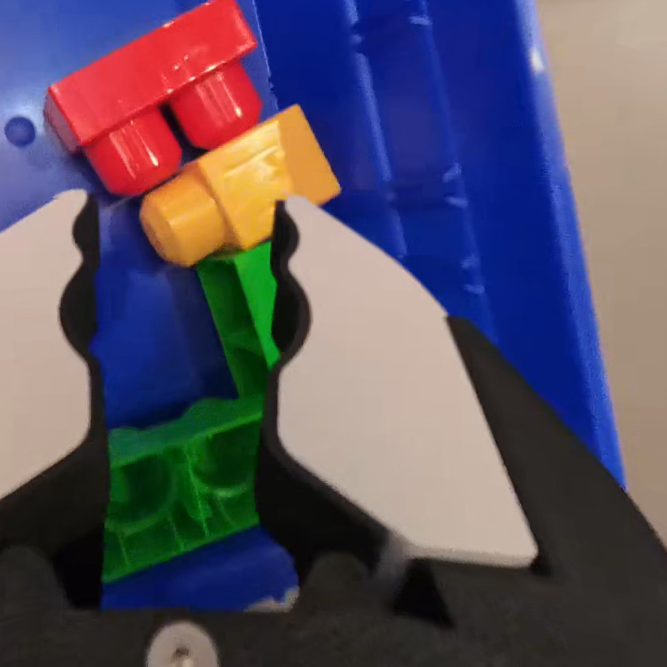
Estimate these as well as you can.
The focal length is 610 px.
The spot at pixel (x=4, y=551) — depth? Give it in cm. Answer in a sentence. -> In camera coordinates, the spot at pixel (x=4, y=551) has a depth of 6.2 cm.
From the viewpoint of this shot, is the spot at pixel (x=1, y=436) under 2.9 cm away? Answer yes or no. -> No
From this vantage point, how far off is the spot at pixel (x=389, y=246)? Give it in cm. Answer in a sentence. -> From the lens, the spot at pixel (x=389, y=246) is about 19.0 cm away.
Estimate how far from the lens the green block at pixel (x=186, y=488) is. Give it in cm. Answer in a sentence. -> Looking through the camera, the green block at pixel (x=186, y=488) is about 18.6 cm away.
Is the spot at pixel (x=465, y=258) further back in the scene than the spot at pixel (x=656, y=330)? Answer yes or no. -> No
Distance of the spot at pixel (x=116, y=392) from the lens? Give it in cm. Answer in a sentence. -> The estimated depth of the spot at pixel (x=116, y=392) from the camera is 20.1 cm.
Let me know the depth of the spot at pixel (x=235, y=73). Give it in cm. Answer in a sentence. -> The range from the camera to the spot at pixel (x=235, y=73) is 17.7 cm.
